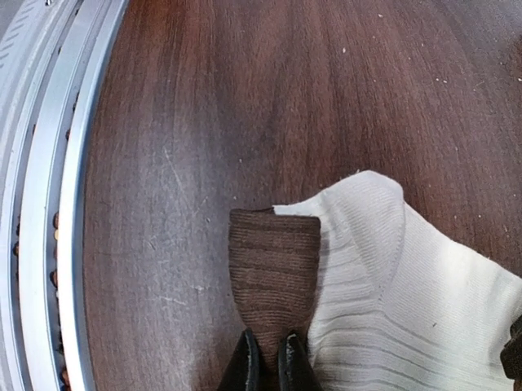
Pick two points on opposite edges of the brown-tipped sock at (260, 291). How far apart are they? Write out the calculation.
Physical size ≈ 3.0 cm
Edges: (232, 291), (314, 293)
Size in pixels = sqrt((314 - 232)^2 + (293 - 291)^2) = 82 px
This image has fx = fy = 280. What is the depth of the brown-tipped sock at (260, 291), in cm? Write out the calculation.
Distance = focal length * physical size / size in pixels = 280 * 3.0 / 82 = 10.2 cm
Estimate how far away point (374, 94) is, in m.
0.125
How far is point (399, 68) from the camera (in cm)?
13.0
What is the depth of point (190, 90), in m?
0.124
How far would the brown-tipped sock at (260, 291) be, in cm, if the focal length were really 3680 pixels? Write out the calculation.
Distance = focal length * physical size / size in pixels = 3680 * 3.0 / 82 = 134.6 cm
